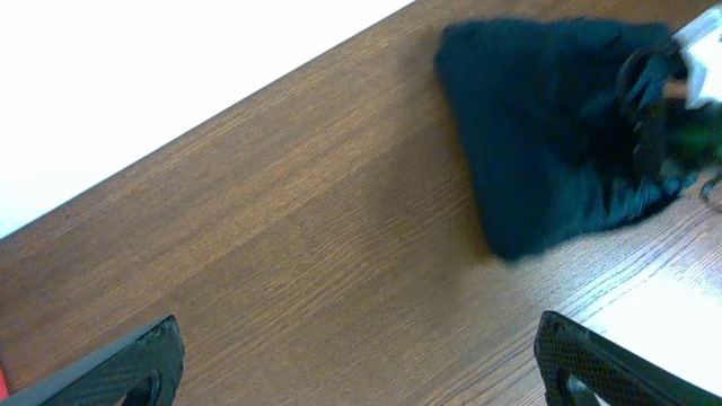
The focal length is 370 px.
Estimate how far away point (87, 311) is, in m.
0.37
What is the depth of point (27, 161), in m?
0.33
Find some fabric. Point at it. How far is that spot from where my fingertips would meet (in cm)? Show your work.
Where the fingertips would meet: pixel (358, 333), depth ≈ 9.5 cm
Fabric: pixel (527, 72), depth ≈ 40.7 cm
Forward = object depth - fingertip depth = 40.7 - 9.5 = 31.2 cm
Right of the fingertips ≈ 18.6 cm
Down from the fingertips ≈ -18.1 cm
Straight-line distance = √(forward² + right² + down²) = √(31.2² + 18.6² + (-18.1)²) = 40.6 cm
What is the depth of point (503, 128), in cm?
40.5
